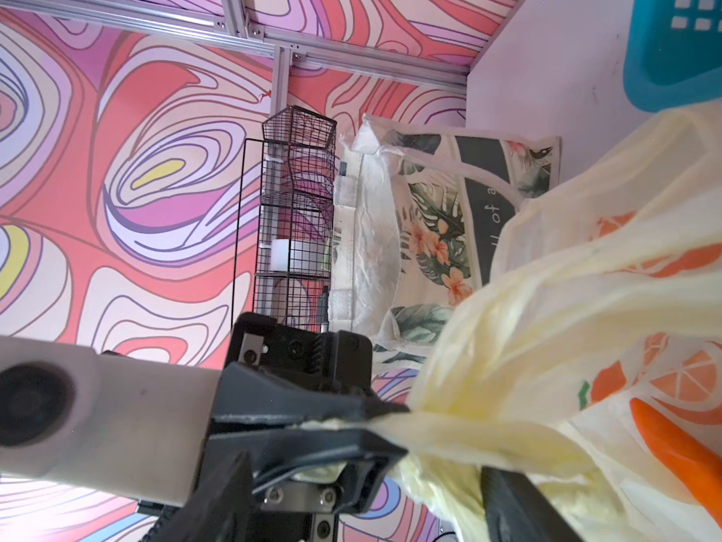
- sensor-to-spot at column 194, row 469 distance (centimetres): 13.2
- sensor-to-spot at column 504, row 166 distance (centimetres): 39.6
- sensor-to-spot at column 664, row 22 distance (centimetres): 20.3
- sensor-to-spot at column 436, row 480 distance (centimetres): 8.6
